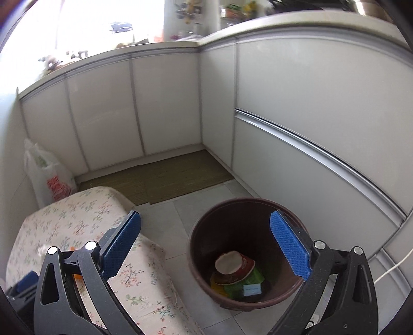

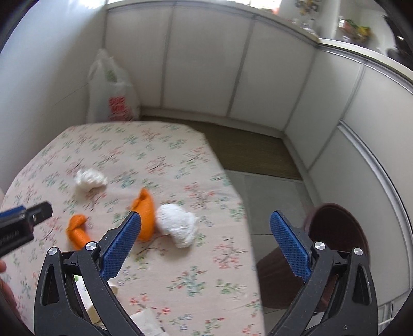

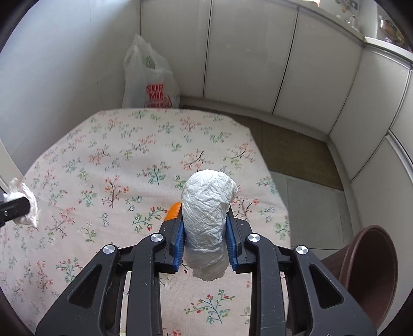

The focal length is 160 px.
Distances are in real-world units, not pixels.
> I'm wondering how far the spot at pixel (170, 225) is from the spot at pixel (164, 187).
Around 6 in.
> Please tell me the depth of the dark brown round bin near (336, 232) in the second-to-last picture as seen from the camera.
Maybe 12 in.
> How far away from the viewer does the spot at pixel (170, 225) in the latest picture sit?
Depth: 4 in.
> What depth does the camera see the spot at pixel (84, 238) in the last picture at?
Approximately 6 in.
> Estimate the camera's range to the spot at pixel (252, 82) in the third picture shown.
28 in from the camera.
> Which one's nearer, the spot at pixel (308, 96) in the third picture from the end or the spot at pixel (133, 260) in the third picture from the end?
The spot at pixel (133, 260) in the third picture from the end sits closer.
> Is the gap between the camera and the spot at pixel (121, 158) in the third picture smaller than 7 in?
no
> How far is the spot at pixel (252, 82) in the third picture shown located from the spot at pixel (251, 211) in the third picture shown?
They're about 28 in apart.
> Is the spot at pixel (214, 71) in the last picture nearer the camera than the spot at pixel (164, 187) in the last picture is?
no
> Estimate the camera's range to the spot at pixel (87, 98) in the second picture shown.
24 in, roughly.
